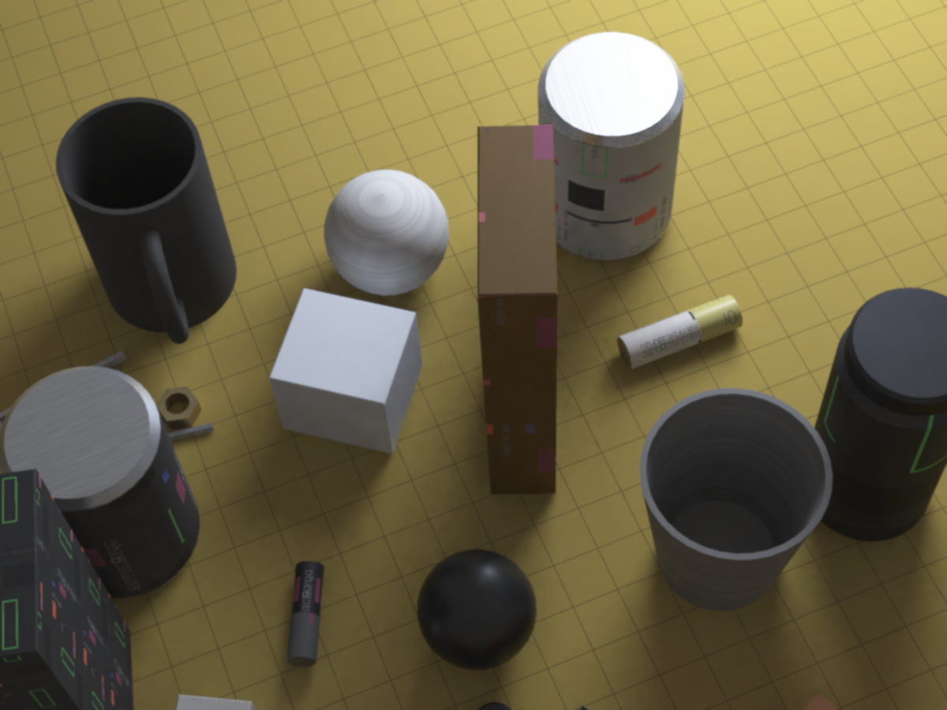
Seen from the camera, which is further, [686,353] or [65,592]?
[686,353]

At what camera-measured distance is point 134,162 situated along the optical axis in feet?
2.974

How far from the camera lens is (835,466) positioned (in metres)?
0.799

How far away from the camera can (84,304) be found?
93.7cm

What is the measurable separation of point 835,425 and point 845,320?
14.9 centimetres

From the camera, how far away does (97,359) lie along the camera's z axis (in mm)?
919

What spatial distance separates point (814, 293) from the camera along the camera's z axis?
0.922 meters

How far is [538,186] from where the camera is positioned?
73.2 centimetres

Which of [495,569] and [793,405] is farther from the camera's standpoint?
[793,405]

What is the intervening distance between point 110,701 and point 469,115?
405 mm

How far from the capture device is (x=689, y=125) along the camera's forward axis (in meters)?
0.983

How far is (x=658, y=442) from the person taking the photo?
0.788m

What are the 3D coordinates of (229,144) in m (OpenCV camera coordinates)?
(-0.141, -0.122, 0.989)

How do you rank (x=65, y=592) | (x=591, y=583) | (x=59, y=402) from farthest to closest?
(x=591, y=583), (x=59, y=402), (x=65, y=592)

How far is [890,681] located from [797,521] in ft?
0.293

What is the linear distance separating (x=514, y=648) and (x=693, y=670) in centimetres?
9.2

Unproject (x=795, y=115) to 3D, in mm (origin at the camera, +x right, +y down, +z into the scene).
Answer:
(185, -138, 984)
